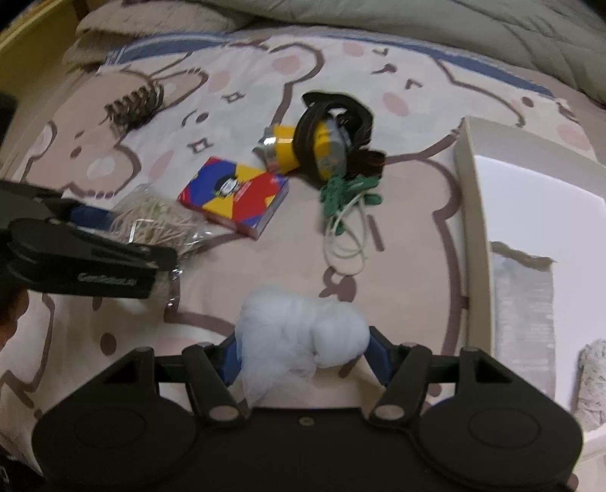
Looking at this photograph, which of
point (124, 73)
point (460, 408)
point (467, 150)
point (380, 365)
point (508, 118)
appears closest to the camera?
point (460, 408)

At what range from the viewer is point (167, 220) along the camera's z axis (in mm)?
195

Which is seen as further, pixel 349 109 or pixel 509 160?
pixel 509 160

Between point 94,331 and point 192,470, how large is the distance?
0.811 ft

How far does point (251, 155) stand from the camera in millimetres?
284

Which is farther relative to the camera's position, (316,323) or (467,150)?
(467,150)

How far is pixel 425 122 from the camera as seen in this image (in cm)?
29.1

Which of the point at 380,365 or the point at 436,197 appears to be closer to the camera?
the point at 380,365

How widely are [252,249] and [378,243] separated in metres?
0.105

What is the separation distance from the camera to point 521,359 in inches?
6.37

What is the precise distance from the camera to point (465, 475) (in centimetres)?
3.4

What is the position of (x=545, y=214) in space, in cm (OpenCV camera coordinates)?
(26.0, -5.6, 23.0)

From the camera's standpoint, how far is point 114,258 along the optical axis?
0.116 m

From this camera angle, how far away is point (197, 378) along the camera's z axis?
0.071 metres

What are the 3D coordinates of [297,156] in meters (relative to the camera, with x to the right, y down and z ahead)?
(-0.011, -0.097, 0.240)

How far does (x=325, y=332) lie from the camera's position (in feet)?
0.388

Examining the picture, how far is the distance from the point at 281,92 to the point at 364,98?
10.8 centimetres

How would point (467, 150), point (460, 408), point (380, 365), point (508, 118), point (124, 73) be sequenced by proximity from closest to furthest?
point (460, 408) → point (380, 365) → point (467, 150) → point (508, 118) → point (124, 73)

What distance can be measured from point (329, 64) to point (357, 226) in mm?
268

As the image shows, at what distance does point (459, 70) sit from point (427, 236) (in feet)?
1.077

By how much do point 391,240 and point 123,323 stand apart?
0.245 meters

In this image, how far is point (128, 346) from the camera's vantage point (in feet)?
0.656

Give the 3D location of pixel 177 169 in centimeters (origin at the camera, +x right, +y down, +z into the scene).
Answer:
(-14.8, -10.8, 28.3)
